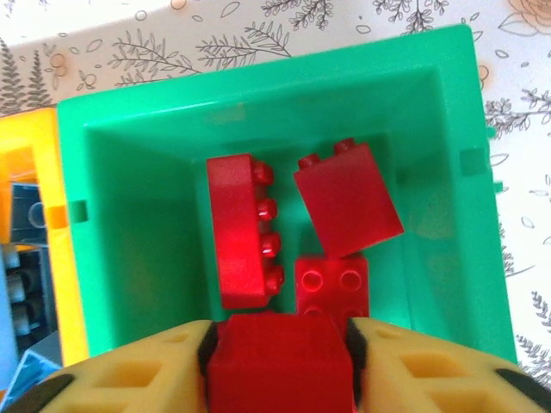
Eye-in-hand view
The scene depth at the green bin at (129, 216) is 117 mm.
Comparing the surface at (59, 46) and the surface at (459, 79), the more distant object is the surface at (59, 46).
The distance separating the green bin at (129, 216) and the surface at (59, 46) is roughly 142 mm.
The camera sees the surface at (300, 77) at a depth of 90 mm.
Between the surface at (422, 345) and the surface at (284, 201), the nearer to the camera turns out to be the surface at (422, 345).
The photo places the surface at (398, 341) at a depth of 74 mm.
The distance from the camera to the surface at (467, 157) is 83 mm.
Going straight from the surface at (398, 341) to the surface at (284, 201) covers 101 mm.
